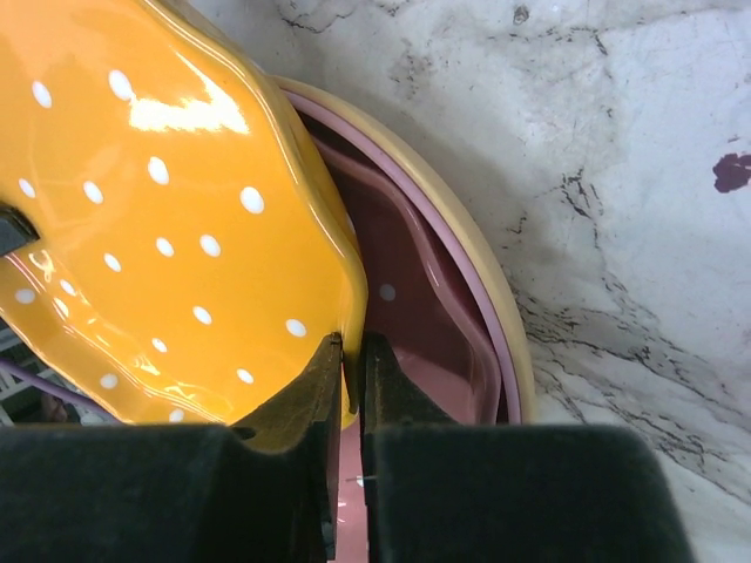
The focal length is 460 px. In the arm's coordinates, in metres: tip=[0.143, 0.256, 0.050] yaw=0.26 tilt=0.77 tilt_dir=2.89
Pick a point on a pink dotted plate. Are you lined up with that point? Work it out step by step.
Pink dotted plate: pixel (411, 317)
Where the gripper would land if it went straight down: (385, 328)
Error right in the image: about 0.009 m
Error up in the image: about 0.007 m
Image right, in the arm's axes = (cos(yaw), sin(yaw)) = (cos(0.26), sin(0.26)) = (0.966, 0.257)
Image up, in the arm's axes = (-sin(yaw), cos(yaw)) = (-0.257, 0.966)
Move = error right * image right + error up * image up = 0.009 * (0.966, 0.257) + 0.007 * (-0.257, 0.966) = (0.007, 0.009) m
New position = tip + move = (0.143, 0.256) + (0.007, 0.009) = (0.150, 0.265) m
Length of the move = sqrt(0.007^2 + 0.009^2) = 0.011 m
Lined up (within 0.02 m)? 0.011 < 0.02, so yes
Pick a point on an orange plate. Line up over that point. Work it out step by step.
Orange plate: pixel (153, 211)
Where the gripper would land if it went straight down: (385, 328)
Error right in the image: about -0.073 m
Error up in the image: about 0.036 m
Image right, in the arm's axes = (cos(yaw), sin(yaw)) = (cos(0.26), sin(0.26)) = (0.966, 0.257)
Image up, in the arm's axes = (-sin(yaw), cos(yaw)) = (-0.257, 0.966)
Move = error right * image right + error up * image up = -0.073 * (0.966, 0.257) + 0.036 * (-0.257, 0.966) = (-0.080, 0.016) m
New position = tip + move = (0.143, 0.256) + (-0.080, 0.016) = (0.063, 0.272) m
Length of the move = sqrt((-0.080)^2 + 0.016^2) = 0.082 m
Lined up before moving (within 0.02 m)? 0.082 >= 0.02, so no
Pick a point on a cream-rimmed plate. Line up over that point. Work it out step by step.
Cream-rimmed plate: pixel (475, 276)
Where the gripper would land if it went straight down: (385, 328)
Error right in the image: about 0.035 m
Error up in the image: about 0.035 m
Image right, in the arm's axes = (cos(yaw), sin(yaw)) = (cos(0.26), sin(0.26)) = (0.966, 0.257)
Image up, in the arm's axes = (-sin(yaw), cos(yaw)) = (-0.257, 0.966)
Move = error right * image right + error up * image up = 0.035 * (0.966, 0.257) + 0.035 * (-0.257, 0.966) = (0.025, 0.043) m
New position = tip + move = (0.143, 0.256) + (0.025, 0.043) = (0.168, 0.299) m
Length of the move = sqrt(0.025^2 + 0.043^2) = 0.050 m
Lined up before moving (within 0.02 m)? 0.050 >= 0.02, so no
